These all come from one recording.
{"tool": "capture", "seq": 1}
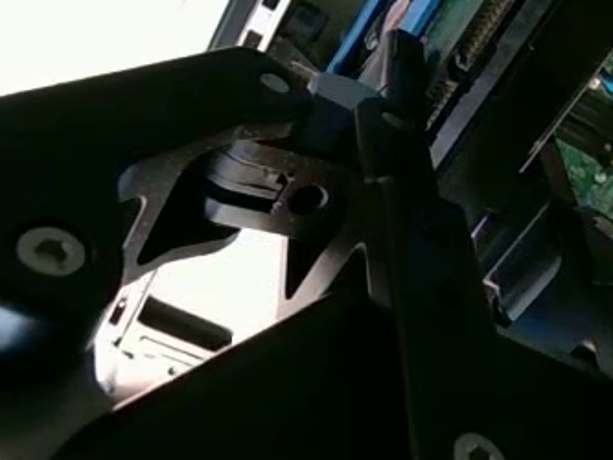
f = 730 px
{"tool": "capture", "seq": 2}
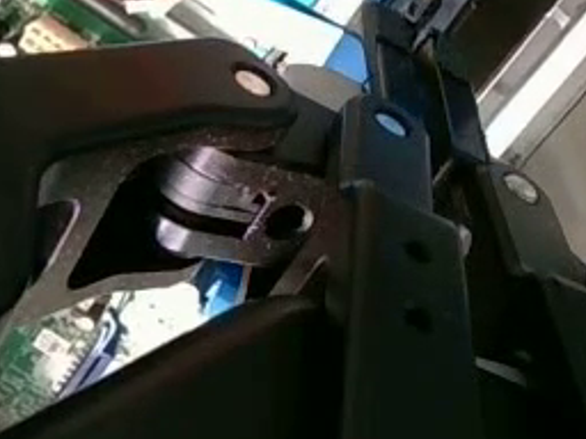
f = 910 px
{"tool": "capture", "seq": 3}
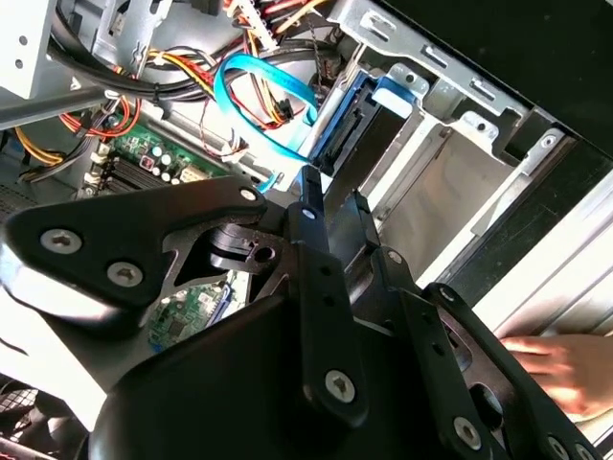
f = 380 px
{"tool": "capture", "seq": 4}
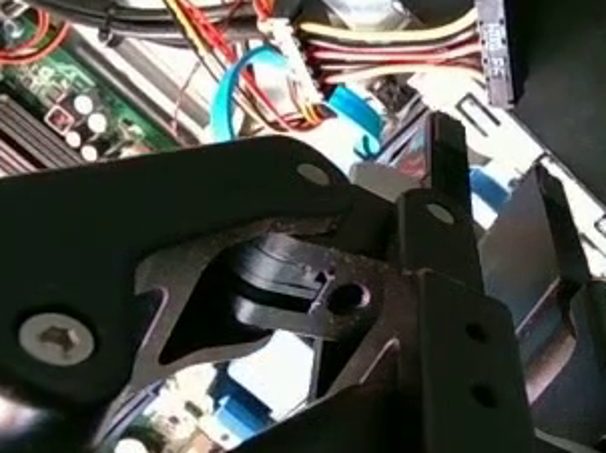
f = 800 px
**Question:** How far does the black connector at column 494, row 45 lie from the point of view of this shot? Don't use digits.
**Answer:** six inches

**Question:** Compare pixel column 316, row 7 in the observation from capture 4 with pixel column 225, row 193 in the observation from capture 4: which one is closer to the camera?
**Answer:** pixel column 225, row 193 in the observation from capture 4

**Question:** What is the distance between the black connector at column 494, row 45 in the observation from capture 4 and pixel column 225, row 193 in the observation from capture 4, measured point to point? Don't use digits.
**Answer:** three inches

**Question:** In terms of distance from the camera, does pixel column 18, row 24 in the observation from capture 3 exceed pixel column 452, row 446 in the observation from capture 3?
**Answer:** yes

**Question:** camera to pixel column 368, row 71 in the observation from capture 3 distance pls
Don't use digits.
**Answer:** six inches

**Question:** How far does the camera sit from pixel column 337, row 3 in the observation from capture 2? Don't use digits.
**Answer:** seven inches

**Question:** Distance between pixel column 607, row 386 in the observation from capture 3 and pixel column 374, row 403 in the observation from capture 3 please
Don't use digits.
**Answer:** fifteen inches

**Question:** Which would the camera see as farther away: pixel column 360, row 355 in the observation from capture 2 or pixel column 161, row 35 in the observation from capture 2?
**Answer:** pixel column 161, row 35 in the observation from capture 2

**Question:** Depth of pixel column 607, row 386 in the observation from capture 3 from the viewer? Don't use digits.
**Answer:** thirteen inches

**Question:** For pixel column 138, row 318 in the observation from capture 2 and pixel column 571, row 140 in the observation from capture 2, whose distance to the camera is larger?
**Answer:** pixel column 138, row 318 in the observation from capture 2

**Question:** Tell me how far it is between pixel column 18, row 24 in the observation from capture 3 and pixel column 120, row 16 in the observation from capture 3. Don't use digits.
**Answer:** four inches

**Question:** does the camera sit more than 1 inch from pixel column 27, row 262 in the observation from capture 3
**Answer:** yes

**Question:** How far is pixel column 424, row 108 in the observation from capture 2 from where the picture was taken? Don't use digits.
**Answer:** five inches

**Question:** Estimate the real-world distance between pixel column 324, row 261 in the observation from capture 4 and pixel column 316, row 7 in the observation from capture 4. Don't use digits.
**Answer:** three inches

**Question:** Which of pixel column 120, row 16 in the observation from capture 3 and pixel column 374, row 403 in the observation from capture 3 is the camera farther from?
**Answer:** pixel column 120, row 16 in the observation from capture 3

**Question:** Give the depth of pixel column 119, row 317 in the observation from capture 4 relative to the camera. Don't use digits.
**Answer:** three inches

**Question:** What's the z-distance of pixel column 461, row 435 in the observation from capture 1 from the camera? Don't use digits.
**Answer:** three inches

